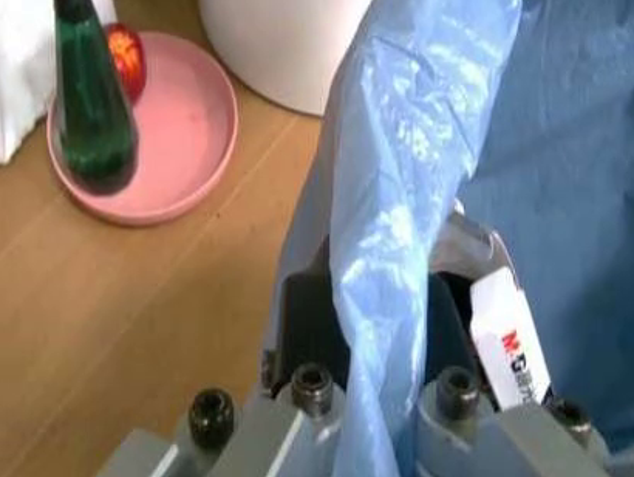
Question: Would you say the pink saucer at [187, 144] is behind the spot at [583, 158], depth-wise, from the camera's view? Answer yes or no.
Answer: Yes.

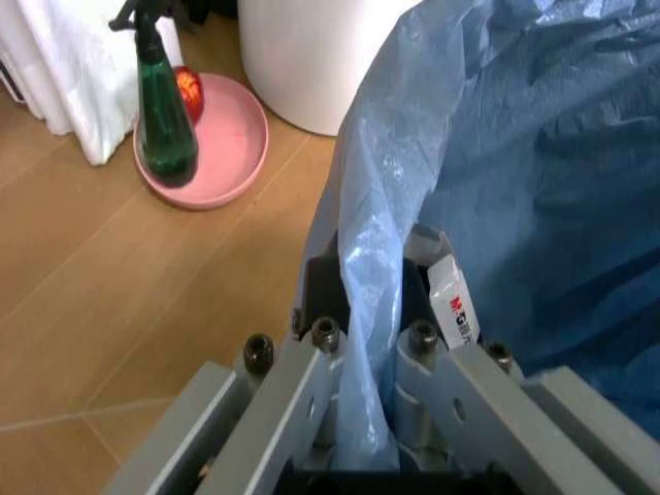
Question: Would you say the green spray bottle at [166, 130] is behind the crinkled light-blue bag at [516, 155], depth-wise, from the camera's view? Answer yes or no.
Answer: Yes.

